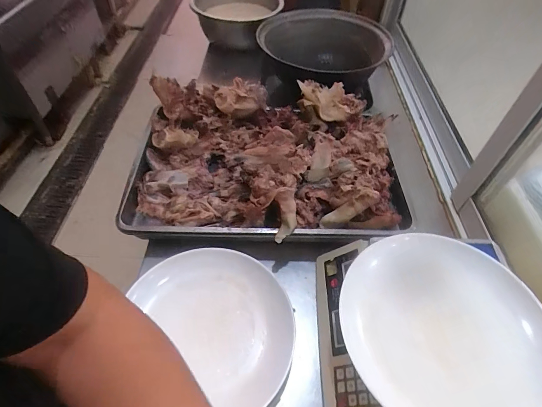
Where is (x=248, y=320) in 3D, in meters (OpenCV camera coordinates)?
(-0.039, 0.203, 0.565)

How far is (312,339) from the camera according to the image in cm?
58.1

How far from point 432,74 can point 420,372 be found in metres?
0.95

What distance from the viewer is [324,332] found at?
1.836ft

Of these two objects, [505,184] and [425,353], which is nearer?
[425,353]

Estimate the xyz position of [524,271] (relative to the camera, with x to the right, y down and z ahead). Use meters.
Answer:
(0.508, 0.137, 0.654)

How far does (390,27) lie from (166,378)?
4.424 ft

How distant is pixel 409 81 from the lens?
1.02 meters

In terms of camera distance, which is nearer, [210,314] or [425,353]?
[425,353]

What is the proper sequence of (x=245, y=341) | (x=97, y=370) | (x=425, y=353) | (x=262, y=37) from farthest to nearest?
(x=262, y=37) > (x=245, y=341) > (x=425, y=353) > (x=97, y=370)

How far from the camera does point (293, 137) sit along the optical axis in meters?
0.71

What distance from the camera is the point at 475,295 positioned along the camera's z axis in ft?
1.53

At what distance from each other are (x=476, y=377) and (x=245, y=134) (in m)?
0.60

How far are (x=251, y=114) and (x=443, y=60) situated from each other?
2.284 ft

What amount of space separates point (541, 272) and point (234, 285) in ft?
1.94

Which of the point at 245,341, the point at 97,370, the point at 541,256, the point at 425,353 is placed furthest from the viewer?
the point at 541,256

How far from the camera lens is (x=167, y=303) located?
0.57 m

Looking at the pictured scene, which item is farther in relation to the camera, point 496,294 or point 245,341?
point 245,341

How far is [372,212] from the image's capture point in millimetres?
648

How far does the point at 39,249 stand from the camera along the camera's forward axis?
30.0cm

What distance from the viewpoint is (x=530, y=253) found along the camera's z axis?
64.4 centimetres

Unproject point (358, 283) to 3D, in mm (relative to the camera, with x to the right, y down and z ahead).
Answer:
(130, 119, 486)

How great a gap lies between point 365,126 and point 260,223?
368 mm
